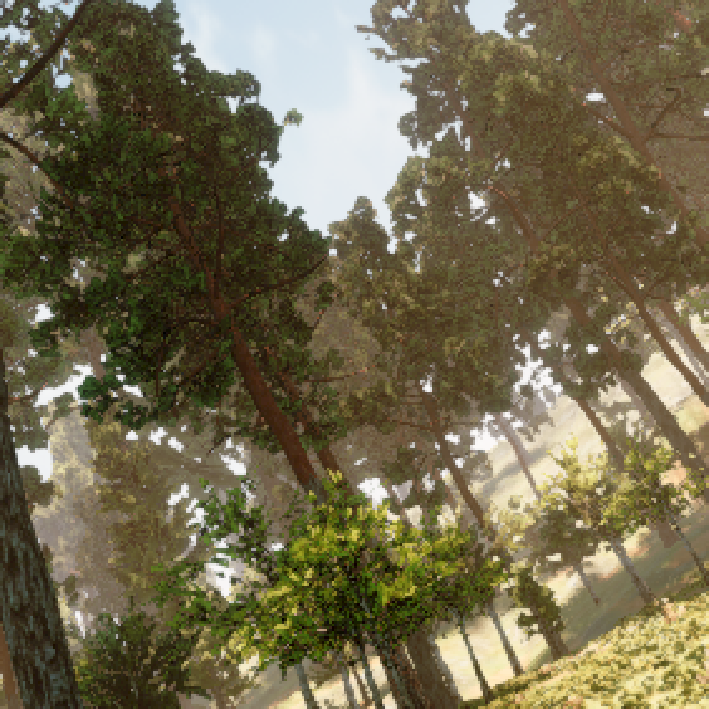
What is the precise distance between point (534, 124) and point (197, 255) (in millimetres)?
23322

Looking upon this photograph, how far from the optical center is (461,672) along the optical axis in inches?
1792

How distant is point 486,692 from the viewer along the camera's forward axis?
2339 cm

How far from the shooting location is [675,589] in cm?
3482

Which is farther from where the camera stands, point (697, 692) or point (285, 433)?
point (285, 433)

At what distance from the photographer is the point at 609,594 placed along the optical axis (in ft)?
144

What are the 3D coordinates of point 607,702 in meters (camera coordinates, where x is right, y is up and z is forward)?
(4.89, -6.67, 15.88)

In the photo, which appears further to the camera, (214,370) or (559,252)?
(559,252)

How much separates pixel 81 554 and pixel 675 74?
63204 millimetres

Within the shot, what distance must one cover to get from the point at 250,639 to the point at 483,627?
37.8 meters

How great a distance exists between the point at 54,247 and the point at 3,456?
6.97 meters

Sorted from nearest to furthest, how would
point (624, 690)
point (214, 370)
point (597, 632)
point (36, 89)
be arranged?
point (624, 690) < point (214, 370) < point (36, 89) < point (597, 632)

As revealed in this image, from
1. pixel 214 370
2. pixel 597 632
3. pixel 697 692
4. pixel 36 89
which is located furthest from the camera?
pixel 597 632

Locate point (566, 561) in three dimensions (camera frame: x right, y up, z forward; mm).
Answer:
(11643, -11185, 44516)

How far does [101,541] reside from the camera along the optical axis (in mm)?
74228

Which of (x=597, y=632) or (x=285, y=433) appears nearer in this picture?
(x=285, y=433)

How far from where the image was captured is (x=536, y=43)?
48296 mm

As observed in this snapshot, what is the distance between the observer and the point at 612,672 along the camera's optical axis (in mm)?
16803

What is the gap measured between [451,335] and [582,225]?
9.39m

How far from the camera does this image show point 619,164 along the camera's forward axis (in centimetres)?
4056

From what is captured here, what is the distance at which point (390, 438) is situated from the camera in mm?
61858

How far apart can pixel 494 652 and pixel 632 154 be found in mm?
28973

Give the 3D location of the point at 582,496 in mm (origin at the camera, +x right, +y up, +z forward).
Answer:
(10320, -6309, 36682)
